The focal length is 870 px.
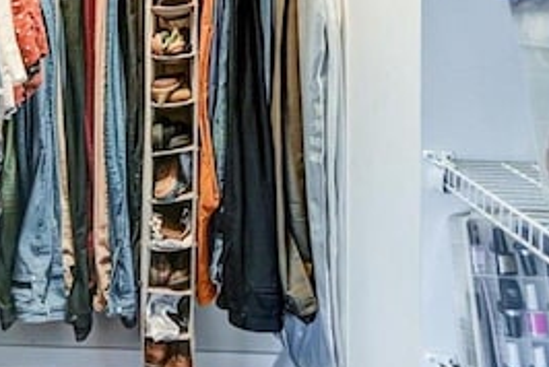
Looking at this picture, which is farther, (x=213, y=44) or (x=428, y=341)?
(x=213, y=44)

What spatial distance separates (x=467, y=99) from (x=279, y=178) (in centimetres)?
104

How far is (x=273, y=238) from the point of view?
235 cm

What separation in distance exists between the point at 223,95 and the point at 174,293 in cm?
57

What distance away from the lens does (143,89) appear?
2392mm

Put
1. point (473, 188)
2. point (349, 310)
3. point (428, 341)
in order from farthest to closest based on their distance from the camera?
point (349, 310), point (428, 341), point (473, 188)

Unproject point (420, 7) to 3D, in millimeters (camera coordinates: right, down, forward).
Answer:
(222, -274, 1374)

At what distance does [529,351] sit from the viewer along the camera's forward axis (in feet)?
4.07

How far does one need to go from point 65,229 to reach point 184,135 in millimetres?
426

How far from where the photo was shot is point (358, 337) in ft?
6.77

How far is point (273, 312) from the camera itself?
2353mm

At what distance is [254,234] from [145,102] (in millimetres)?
469

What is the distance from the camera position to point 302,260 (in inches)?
91.5

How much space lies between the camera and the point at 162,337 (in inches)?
95.5

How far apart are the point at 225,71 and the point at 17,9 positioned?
72 cm

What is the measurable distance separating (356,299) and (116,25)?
3.24ft

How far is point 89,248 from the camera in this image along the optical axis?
95.0 inches

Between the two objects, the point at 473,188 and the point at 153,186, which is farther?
the point at 153,186

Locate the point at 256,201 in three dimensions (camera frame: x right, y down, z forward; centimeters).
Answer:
(-5, 5, 236)

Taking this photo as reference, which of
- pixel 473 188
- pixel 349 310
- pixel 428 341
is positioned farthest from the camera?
pixel 349 310

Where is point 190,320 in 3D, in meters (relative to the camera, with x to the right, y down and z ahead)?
(-0.24, 0.38, 2.45)

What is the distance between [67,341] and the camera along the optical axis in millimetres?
2913

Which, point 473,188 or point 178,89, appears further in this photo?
point 178,89
